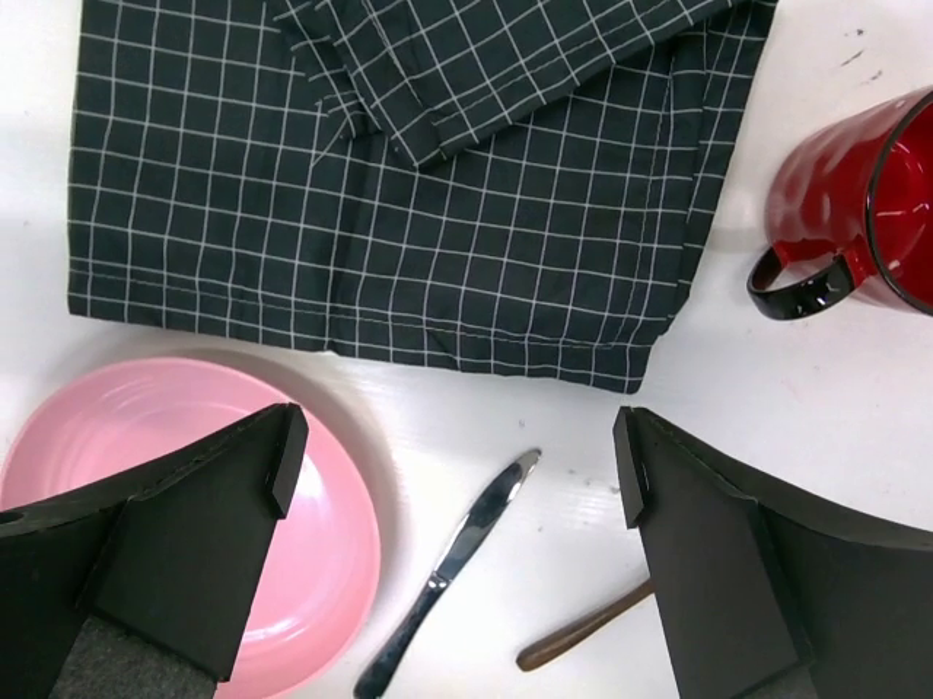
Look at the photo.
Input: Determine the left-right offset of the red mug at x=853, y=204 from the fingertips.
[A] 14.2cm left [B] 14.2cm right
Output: [B]
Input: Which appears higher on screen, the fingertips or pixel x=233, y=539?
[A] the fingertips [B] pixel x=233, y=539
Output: [A]
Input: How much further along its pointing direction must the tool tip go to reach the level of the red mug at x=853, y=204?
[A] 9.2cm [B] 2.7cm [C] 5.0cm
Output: [A]
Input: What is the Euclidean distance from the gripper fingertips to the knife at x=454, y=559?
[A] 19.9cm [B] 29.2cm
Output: [A]
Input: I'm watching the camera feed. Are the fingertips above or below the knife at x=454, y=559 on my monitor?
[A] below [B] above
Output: [B]
